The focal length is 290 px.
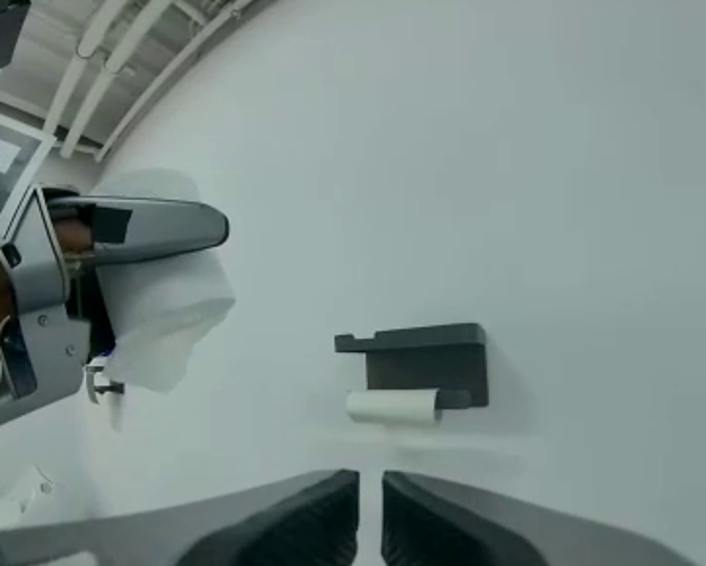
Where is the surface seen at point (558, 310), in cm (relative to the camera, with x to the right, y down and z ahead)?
(25.6, 2.8, 32.0)

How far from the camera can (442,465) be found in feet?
1.126

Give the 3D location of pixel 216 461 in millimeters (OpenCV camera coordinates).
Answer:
(-322, 400, 572)

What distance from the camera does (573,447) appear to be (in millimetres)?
269

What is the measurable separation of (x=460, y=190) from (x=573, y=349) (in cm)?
27.2

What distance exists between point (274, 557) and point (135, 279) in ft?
0.528

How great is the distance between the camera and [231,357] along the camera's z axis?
1.979ft

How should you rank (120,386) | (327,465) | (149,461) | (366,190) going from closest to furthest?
(327,465), (366,190), (149,461), (120,386)

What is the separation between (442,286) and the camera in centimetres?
40.6

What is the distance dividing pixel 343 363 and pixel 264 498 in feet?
1.290

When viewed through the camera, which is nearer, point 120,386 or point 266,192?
point 266,192

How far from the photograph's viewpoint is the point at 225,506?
6.6cm

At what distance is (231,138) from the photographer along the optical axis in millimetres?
805

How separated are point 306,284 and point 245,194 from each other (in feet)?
1.059

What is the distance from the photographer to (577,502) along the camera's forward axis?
245mm

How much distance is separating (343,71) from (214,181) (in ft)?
1.477

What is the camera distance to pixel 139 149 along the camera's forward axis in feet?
4.393

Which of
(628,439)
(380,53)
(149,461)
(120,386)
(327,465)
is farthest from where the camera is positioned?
(120,386)

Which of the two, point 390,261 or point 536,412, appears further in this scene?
point 390,261

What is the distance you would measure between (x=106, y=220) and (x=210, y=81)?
1.282m

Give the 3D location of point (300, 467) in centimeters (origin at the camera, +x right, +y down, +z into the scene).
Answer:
(-9.7, 32.2, 45.7)

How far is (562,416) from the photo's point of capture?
287mm

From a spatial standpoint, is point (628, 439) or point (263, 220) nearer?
point (628, 439)
